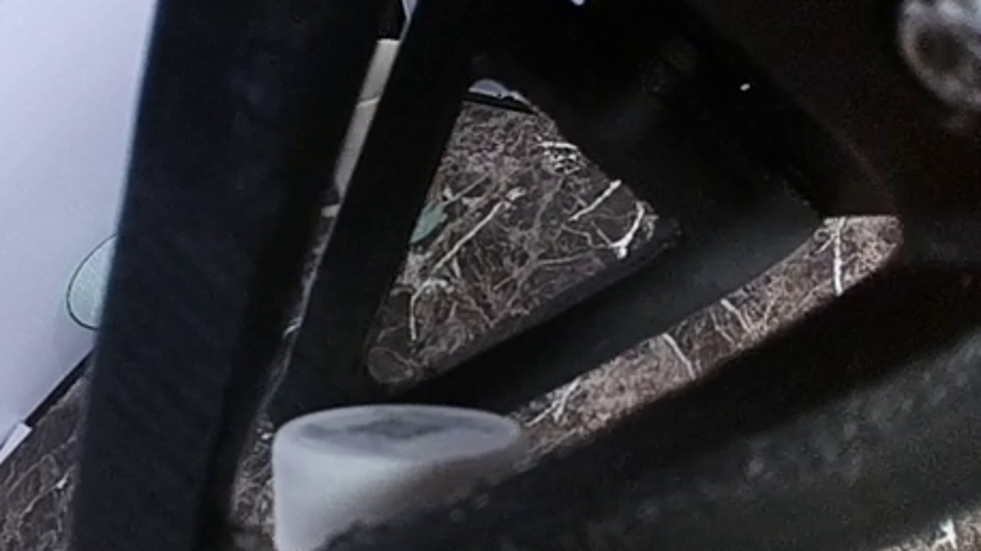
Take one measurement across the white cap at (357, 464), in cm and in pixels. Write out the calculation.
True size ≈ 2.2 cm
Edge pixels: (274, 497), (488, 413)
Size in the image = √((488 − 274)² + (497 − 413)²) = 230 px
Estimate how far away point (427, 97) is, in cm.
9.5
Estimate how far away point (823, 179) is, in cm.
8.4
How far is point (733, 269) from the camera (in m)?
0.093
